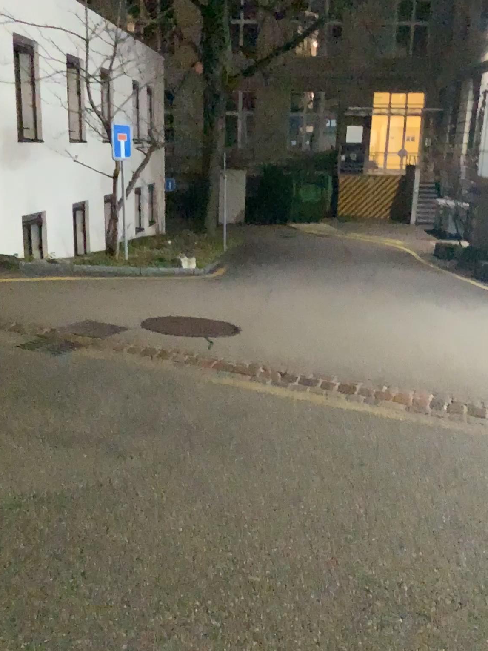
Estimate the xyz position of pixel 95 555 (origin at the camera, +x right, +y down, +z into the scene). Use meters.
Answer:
(-0.61, 0.94, 2.80)

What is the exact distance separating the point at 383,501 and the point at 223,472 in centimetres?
83

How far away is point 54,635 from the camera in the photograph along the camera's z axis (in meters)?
2.34

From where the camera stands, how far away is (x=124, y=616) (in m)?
2.45

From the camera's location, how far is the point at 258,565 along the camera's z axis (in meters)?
2.82

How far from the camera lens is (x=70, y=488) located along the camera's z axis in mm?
3324

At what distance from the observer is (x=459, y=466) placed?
152 inches

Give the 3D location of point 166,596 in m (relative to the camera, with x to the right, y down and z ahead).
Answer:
(-0.29, 1.02, 2.58)

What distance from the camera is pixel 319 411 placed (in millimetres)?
4582

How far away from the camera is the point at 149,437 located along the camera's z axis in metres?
4.01

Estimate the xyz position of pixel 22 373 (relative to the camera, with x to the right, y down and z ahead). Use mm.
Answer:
(-1599, 348, 4905)

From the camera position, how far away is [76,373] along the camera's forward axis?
4996 millimetres

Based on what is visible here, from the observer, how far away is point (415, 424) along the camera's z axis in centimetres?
444

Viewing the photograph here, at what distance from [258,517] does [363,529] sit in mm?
487
